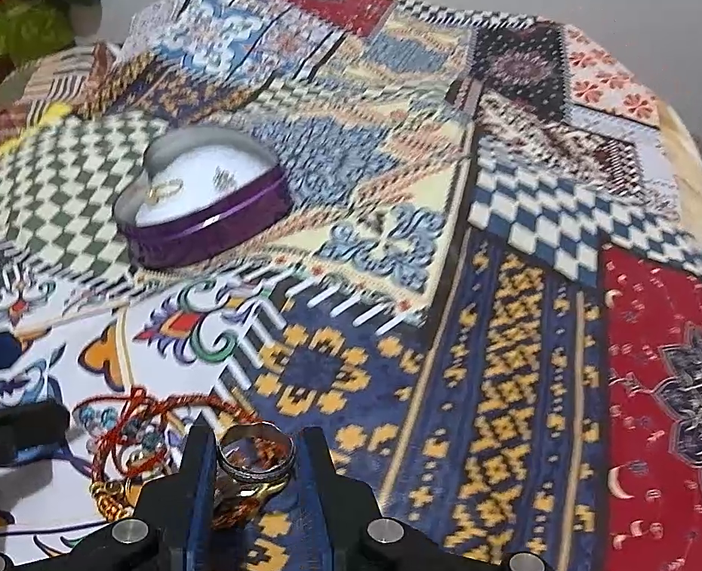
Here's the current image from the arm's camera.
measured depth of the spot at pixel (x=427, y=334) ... 7.5 inches
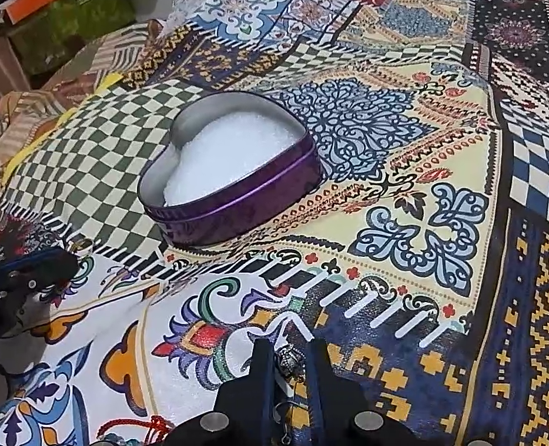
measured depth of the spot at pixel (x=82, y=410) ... 4.5 inches
